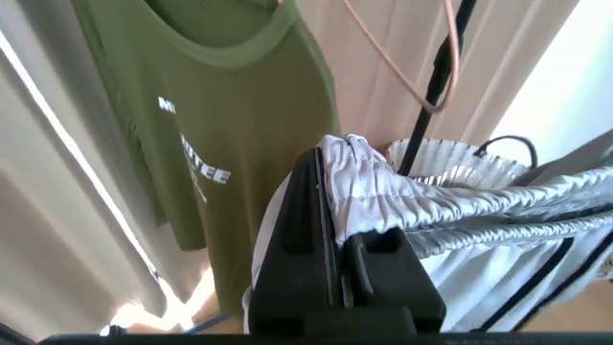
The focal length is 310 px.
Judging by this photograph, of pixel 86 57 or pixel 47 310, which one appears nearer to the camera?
pixel 86 57

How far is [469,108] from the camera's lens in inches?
38.70

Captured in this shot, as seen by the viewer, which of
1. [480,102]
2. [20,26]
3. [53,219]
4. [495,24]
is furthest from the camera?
[480,102]

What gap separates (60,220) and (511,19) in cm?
113.0

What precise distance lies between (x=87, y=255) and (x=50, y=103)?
419 mm

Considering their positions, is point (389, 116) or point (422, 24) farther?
point (389, 116)

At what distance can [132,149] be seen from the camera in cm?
51.1

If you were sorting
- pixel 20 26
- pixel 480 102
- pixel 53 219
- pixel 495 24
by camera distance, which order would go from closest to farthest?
1. pixel 20 26
2. pixel 53 219
3. pixel 495 24
4. pixel 480 102

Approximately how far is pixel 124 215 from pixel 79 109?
0.247 m

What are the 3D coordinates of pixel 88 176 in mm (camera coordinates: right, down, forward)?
(-350, 3, 513)

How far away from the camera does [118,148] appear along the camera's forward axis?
1.658 ft

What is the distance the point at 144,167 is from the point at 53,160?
0.413 ft

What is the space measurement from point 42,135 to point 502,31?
1011 millimetres

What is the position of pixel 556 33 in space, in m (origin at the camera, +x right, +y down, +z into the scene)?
(0.696, -0.387, 0.833)

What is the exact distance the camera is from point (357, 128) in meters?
0.810

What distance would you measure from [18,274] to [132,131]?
1.357ft

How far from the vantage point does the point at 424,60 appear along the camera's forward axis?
74.5cm

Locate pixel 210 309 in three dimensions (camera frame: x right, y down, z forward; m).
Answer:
(-0.274, 0.407, 0.943)

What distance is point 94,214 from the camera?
56.3cm

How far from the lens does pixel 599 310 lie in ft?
3.379

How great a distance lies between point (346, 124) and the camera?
78.3cm

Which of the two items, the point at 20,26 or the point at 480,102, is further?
the point at 480,102

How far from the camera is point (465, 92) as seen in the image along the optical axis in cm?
91.1
